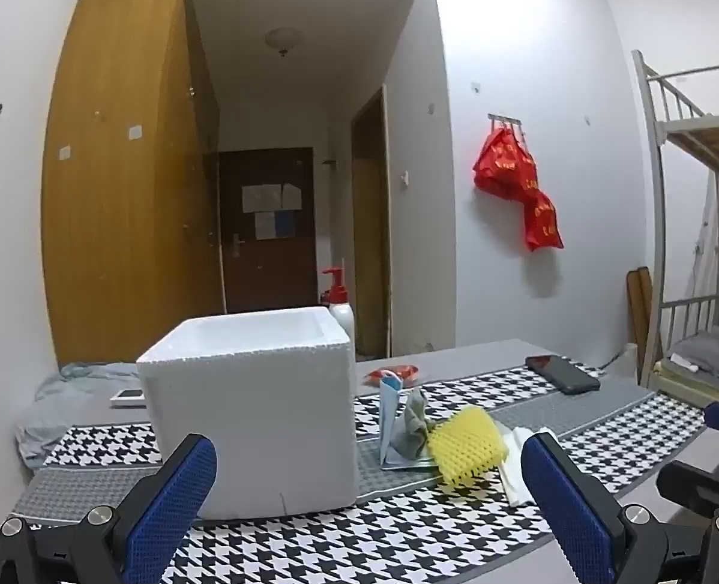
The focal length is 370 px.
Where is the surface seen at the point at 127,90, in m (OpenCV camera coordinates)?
(-1.011, -0.915, 1.209)

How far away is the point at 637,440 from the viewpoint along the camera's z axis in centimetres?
34.4

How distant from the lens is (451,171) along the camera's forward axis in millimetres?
1575

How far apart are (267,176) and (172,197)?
92.82 inches

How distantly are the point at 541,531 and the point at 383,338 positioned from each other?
9.621 feet

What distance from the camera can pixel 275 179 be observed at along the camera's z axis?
3901 millimetres

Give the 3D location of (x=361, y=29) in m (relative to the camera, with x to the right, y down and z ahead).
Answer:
(0.003, -1.938, 2.209)

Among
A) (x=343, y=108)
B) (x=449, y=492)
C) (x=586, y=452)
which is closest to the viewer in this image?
(x=449, y=492)

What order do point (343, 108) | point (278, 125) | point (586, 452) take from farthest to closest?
point (278, 125) > point (343, 108) > point (586, 452)

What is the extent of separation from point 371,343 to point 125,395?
107.33 inches

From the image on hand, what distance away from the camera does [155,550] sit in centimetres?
6.3

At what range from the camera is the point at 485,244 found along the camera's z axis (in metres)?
1.627

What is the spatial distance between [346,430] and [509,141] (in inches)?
64.01

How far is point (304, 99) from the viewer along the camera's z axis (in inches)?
149.95

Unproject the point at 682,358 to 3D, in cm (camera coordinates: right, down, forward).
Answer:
(143.2, 25.0, 114.9)

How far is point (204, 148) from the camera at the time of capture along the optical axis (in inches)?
107.42

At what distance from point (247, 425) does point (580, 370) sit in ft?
1.880

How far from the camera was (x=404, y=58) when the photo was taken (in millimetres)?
1878

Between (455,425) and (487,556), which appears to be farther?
(455,425)

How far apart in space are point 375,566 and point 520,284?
5.549ft

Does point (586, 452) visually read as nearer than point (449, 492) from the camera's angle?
No

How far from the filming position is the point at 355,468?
0.298m

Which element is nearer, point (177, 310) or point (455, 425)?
point (455, 425)
